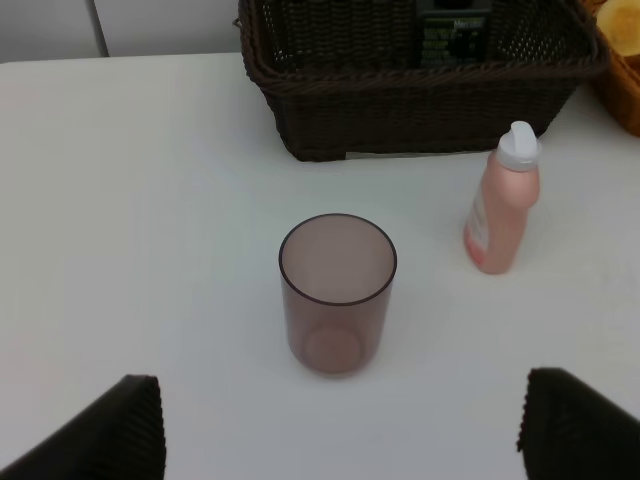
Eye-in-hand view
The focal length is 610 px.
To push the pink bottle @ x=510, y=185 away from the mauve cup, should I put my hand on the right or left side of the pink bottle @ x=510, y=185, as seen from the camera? left
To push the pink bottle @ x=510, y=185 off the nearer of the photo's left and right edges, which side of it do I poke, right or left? left
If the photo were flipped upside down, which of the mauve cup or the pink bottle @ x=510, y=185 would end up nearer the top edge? the mauve cup
